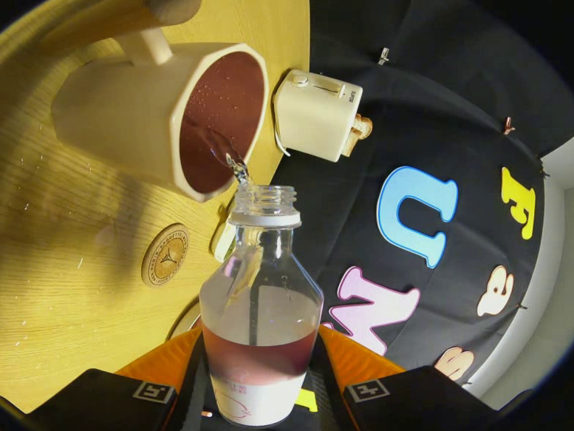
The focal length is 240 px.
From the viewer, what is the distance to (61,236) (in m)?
0.121

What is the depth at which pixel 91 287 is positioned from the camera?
6.18 inches

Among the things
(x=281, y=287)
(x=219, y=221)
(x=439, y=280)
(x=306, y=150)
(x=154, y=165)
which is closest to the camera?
(x=154, y=165)

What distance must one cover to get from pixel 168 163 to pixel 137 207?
0.557 feet

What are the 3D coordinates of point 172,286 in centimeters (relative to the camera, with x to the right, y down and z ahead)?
(-15.9, 11.4, 29.8)

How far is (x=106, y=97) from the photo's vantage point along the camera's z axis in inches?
2.74

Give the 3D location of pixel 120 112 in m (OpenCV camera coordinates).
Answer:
(-0.062, -0.047, 0.069)

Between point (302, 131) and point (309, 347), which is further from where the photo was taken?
point (302, 131)

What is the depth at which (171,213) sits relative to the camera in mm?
262

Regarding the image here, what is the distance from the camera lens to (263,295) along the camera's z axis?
94 millimetres

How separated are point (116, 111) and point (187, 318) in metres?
0.395

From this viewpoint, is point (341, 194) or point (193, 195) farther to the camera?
point (341, 194)

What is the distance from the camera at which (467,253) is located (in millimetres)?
693

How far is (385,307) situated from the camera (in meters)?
0.667

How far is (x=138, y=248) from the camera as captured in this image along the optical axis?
0.219 metres

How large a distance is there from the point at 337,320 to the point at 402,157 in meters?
0.648

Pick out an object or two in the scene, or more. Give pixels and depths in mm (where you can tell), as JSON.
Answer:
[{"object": "small cream toaster", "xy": [317, 115], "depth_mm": 412}, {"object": "wooden table", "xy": [7, 246]}, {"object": "round wooden coaster", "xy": [165, 254], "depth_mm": 261}, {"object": "clear bottle", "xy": [261, 305]}, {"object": "cream cup", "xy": [153, 123], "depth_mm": 66}]

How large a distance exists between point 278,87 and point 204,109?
13.68 inches
